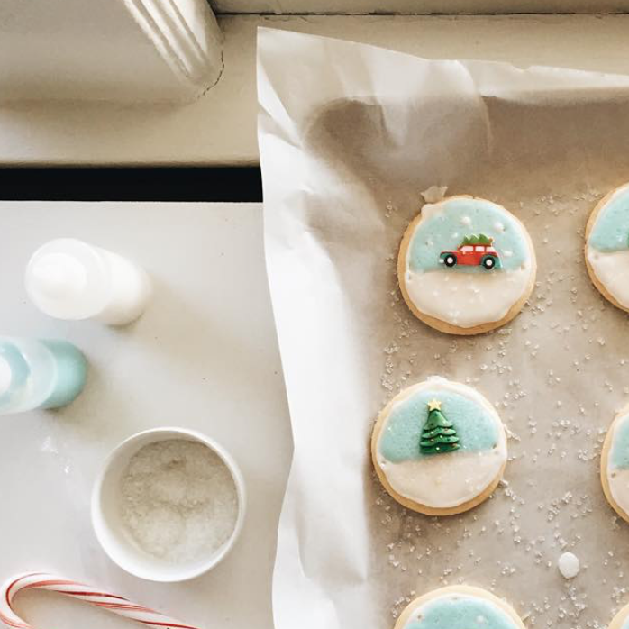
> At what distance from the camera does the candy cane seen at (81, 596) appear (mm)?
703 mm
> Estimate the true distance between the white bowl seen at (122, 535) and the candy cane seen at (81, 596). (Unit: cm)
4.0 cm
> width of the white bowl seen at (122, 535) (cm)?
8.4 cm
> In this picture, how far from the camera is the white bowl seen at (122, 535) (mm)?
706 mm
